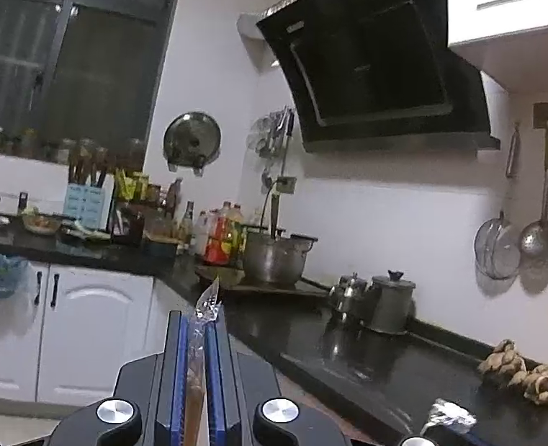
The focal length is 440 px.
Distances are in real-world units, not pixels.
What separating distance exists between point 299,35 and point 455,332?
1137 mm

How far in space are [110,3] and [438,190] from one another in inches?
76.54

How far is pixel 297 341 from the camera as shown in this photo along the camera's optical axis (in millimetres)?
1012

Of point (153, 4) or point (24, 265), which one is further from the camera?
point (153, 4)

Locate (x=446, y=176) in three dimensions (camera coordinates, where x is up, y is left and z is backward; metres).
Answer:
(0.142, -0.544, -1.310)

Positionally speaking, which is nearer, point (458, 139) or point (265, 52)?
point (458, 139)

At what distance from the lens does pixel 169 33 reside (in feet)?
7.179

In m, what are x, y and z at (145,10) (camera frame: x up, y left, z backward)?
(1.197, 0.679, -2.210)

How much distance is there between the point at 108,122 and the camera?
2157mm

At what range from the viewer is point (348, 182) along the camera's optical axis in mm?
1712

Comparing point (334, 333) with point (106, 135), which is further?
point (106, 135)

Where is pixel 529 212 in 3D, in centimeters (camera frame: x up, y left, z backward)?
(2.7, -68.9, -104.4)

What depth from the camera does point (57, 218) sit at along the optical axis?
1822 millimetres

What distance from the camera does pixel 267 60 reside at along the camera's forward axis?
7.920ft

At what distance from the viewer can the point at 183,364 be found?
0.097 meters

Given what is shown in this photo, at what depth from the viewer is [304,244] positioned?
1495 mm

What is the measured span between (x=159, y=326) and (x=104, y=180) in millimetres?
881

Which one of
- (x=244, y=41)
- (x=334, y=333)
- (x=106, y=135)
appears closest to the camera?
(x=334, y=333)

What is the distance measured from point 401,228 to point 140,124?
147.2 centimetres

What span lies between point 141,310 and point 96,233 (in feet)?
1.640

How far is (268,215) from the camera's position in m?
2.104

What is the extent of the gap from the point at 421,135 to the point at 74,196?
157.3cm

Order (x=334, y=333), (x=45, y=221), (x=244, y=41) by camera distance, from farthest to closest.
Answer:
(x=244, y=41) > (x=45, y=221) > (x=334, y=333)
